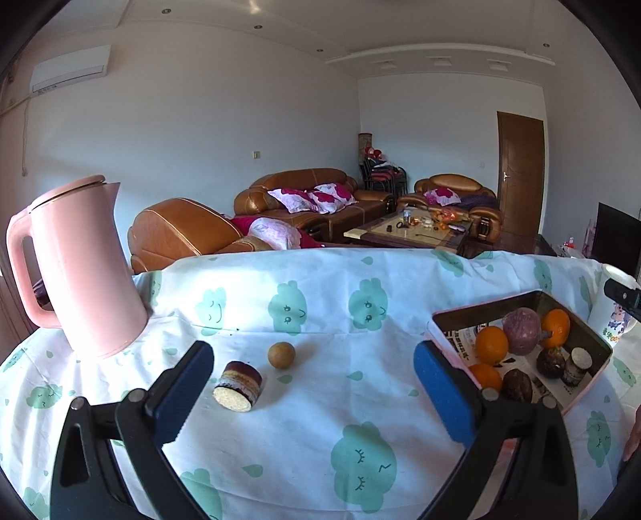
Compared with the small yellow-brown fruit located at [281, 354], which side edge of the frame is the purple fruit located at [521, 324] farther from, right or left?
left
To shift a digital zoom from framing the small yellow-brown fruit located at [281, 354] to framing the purple fruit located at [521, 324], which horizontal direction must the view pan in the image, right or left?
right
